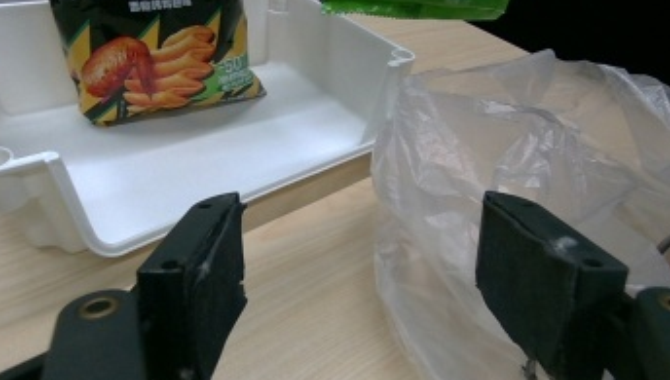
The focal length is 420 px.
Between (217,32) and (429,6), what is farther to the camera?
(217,32)

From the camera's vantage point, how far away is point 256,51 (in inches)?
17.61

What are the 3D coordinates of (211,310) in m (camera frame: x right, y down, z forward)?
(-0.023, 0.022, 0.078)

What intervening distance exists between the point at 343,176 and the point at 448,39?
1.227 feet

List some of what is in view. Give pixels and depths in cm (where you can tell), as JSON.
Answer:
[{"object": "tray", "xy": [158, 166], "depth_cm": 31.0}, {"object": "clear plastic bag", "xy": [540, 162]}]

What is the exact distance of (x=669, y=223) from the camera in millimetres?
307

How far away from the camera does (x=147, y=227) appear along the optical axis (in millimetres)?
268

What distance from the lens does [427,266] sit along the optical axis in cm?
24.6

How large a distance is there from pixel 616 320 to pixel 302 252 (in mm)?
218

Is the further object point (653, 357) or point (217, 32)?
point (217, 32)

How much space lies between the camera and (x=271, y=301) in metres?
0.243

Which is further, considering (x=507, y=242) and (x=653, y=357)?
(x=507, y=242)

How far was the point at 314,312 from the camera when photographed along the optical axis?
241mm

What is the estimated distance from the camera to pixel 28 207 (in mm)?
210

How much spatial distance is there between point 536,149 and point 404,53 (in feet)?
0.587

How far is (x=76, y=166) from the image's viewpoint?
0.981 ft

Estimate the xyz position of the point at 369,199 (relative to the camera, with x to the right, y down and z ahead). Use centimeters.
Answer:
(2.6, 0.7, 32.3)

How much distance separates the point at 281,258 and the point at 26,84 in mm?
249
